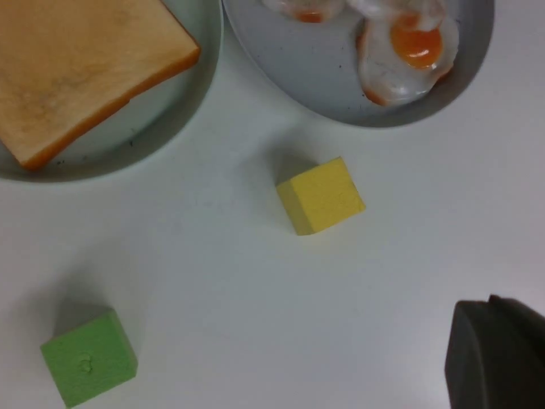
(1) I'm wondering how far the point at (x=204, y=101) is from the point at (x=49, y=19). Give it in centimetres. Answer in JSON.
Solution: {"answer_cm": 8.9}
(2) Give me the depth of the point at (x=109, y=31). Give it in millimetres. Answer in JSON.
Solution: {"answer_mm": 274}
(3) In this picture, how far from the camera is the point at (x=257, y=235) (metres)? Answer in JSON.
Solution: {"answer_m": 0.315}
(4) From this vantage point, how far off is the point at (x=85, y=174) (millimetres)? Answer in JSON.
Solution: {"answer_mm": 286}
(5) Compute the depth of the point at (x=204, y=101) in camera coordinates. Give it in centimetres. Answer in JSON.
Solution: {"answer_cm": 30.1}
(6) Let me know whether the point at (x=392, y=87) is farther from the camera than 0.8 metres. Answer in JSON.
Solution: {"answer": false}
